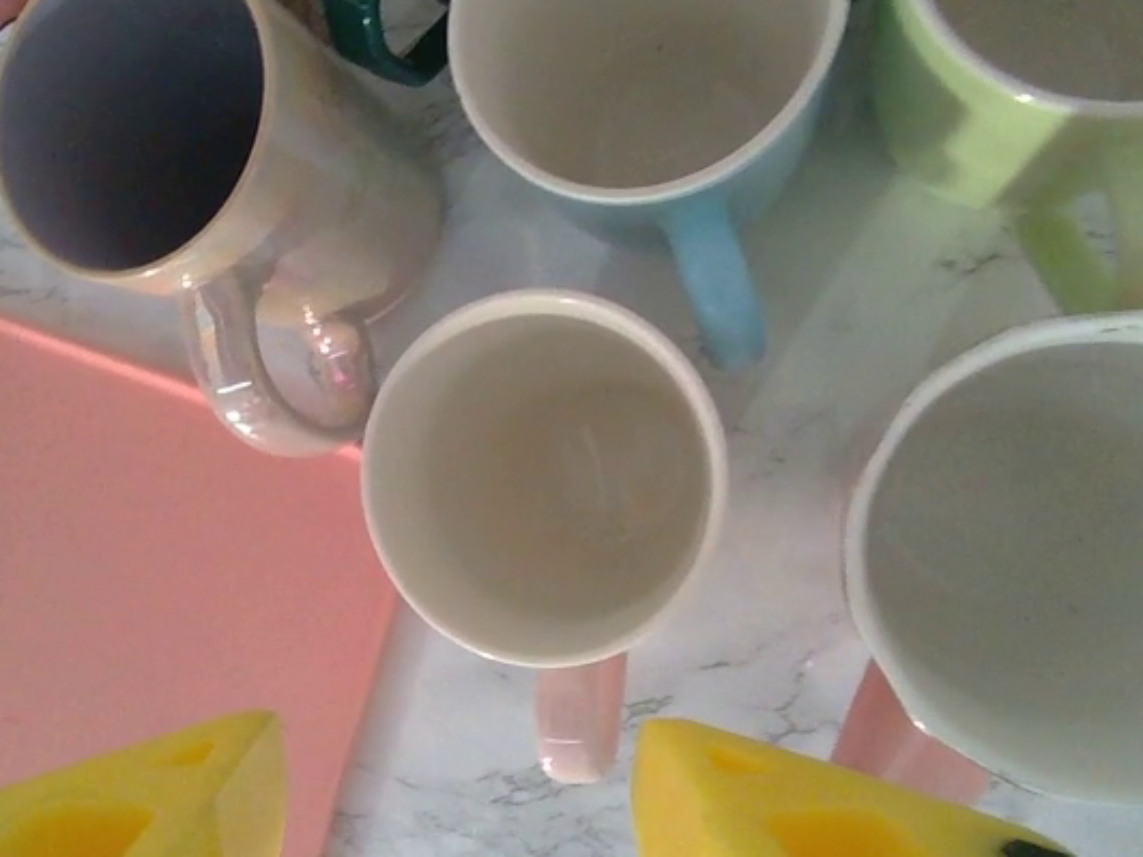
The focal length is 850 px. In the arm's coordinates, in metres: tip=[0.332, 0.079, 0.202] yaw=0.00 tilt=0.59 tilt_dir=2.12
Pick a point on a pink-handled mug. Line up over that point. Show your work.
Pink-handled mug: at (542, 477)
Going straight down, the gripper lands at: (603, 630)
Gap right in the picture ≈ -0.036 m
Gap up in the picture ≈ 0.034 m
Picture right, in the arm's axes = (cos(yaw), sin(yaw)) = (cos(0.00), sin(0.00)) = (1.000, 0.000)
Picture up, in the arm's axes = (-sin(yaw), cos(yaw)) = (0.000, 1.000)
Move = gap right × picture right + gap up × picture up = -0.036 × (1.000, 0.000) + 0.034 × (0.000, 1.000) = (-0.036, 0.034) m
Goal = tip + move = (0.332, 0.079) + (-0.036, 0.034) = (0.296, 0.113) m
Distance to move = √((-0.036)² + 0.034²) = 0.050 m
Already lined up (within 0.02 m)? 0.050 ≥ 0.02, so no
